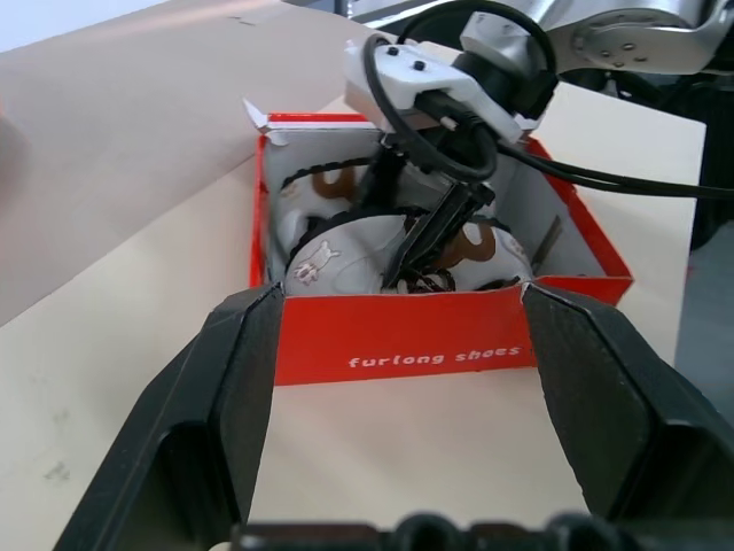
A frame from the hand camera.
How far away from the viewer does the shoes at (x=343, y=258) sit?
0.265m
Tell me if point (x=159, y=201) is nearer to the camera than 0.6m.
yes
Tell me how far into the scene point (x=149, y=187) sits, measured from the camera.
0.381m
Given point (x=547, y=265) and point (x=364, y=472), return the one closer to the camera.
point (x=364, y=472)
